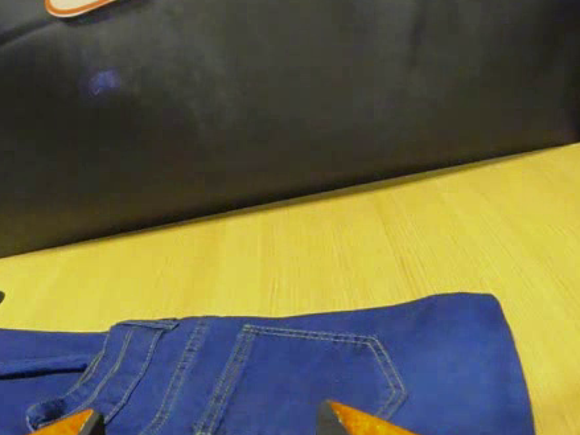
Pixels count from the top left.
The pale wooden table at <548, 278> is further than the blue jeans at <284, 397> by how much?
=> The pale wooden table at <548, 278> is 62 millimetres farther back.
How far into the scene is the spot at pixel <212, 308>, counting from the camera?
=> That's 357 millimetres.
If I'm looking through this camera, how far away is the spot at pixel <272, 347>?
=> Roughly 274 millimetres.
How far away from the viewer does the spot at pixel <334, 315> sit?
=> The spot at pixel <334, 315> sits about 294 millimetres away.
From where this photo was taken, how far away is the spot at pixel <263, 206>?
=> About 506 millimetres from the camera.
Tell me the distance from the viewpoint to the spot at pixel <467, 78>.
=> Close to 435 millimetres.
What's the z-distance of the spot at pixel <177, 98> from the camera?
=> Close to 419 millimetres.
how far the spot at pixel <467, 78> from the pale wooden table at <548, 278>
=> About 270 millimetres.
